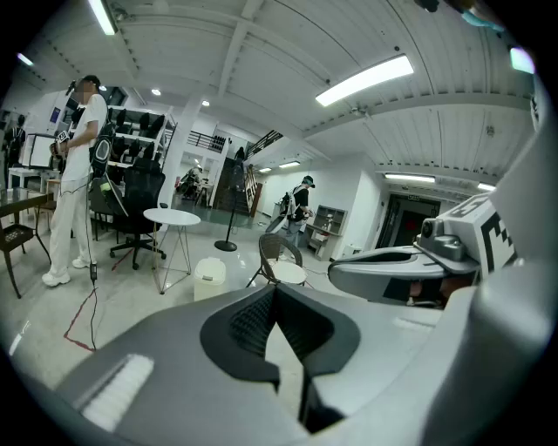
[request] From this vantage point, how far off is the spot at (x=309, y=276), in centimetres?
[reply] approx. 207.3 cm
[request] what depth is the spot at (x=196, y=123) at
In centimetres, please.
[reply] approx. 583.6 cm
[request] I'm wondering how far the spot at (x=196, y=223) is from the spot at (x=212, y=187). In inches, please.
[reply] approx. 135.6 in
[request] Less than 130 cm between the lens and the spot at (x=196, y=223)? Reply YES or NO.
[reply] YES
